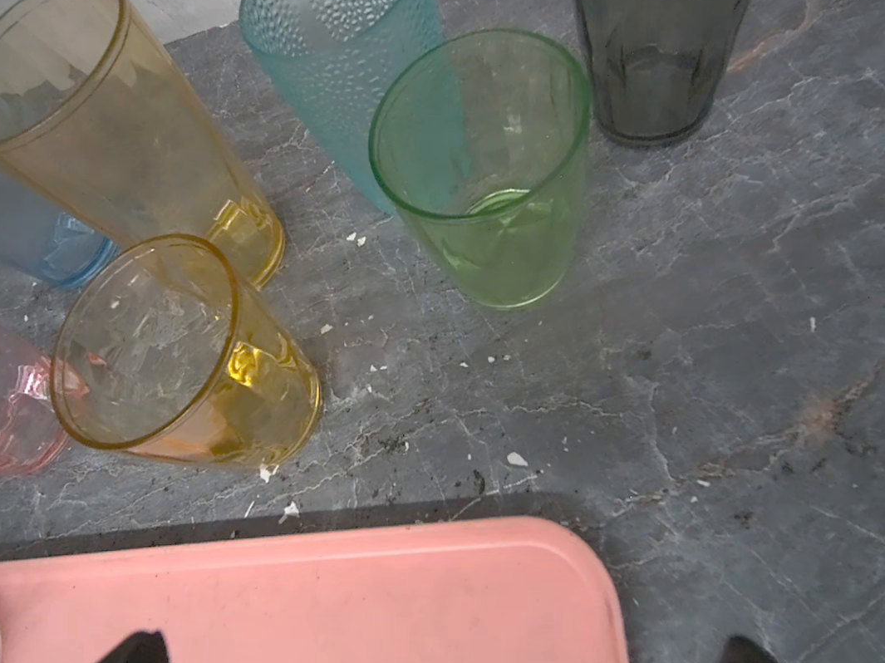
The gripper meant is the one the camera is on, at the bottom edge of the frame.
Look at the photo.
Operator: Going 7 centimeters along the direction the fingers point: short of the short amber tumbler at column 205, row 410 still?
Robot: yes
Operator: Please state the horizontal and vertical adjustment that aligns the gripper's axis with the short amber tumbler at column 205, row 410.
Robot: left by 82 millimeters; down by 24 millimeters
